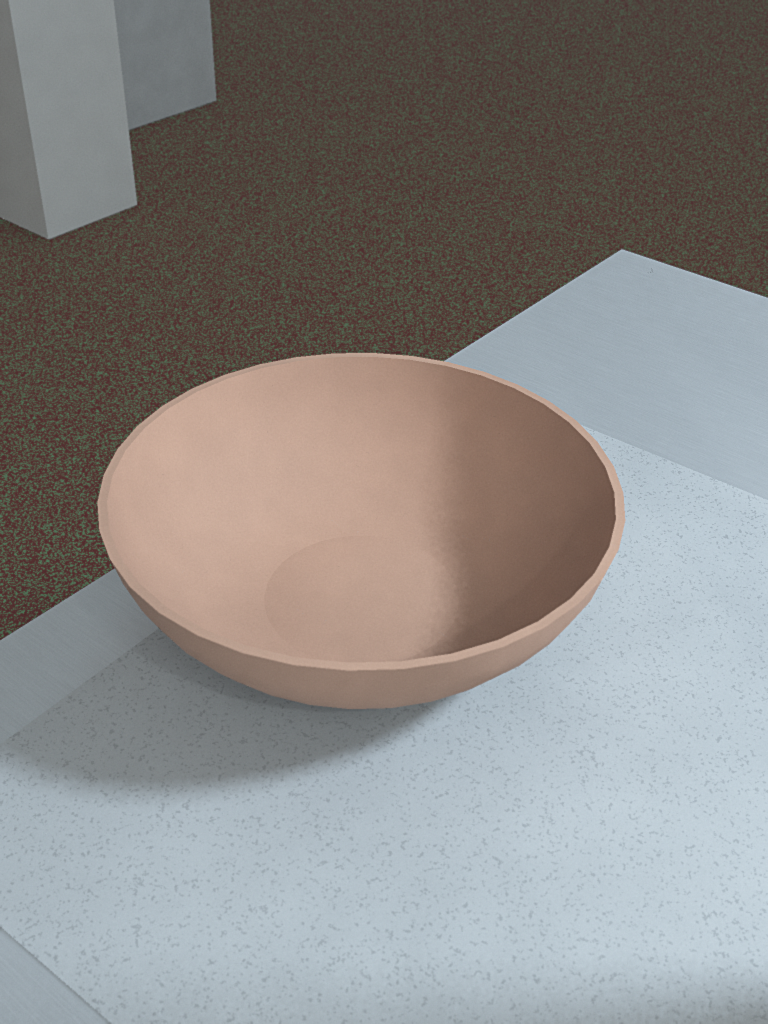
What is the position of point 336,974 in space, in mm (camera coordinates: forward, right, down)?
(308, -13, 122)

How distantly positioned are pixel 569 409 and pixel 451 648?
0.172 meters

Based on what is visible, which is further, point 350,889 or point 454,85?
point 454,85

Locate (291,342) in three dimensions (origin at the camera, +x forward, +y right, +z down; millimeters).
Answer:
(1827, -144, -265)

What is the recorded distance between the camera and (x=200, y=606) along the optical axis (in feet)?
1.317

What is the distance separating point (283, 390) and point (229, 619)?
98 millimetres

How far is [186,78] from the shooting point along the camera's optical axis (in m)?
2.605

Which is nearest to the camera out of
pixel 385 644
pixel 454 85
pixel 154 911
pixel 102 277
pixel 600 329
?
pixel 154 911

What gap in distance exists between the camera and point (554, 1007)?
0.990 feet

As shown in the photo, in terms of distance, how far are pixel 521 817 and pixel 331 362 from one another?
0.193m

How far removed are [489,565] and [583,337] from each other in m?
0.195

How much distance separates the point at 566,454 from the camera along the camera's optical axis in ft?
1.388

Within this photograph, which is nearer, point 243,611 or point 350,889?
point 350,889

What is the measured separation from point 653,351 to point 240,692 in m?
0.293

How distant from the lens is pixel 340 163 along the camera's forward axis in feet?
7.935

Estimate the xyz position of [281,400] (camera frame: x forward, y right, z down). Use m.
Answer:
(0.454, -0.040, -0.043)

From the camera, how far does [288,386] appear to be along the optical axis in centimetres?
45.4

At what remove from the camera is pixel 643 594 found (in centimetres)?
43.0

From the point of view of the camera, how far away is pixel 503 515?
439 mm

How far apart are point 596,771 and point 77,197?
1962mm

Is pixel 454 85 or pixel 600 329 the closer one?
pixel 600 329

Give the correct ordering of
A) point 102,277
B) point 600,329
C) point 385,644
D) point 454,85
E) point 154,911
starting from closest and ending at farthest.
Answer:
point 154,911, point 385,644, point 600,329, point 102,277, point 454,85

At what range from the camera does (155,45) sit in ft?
8.211
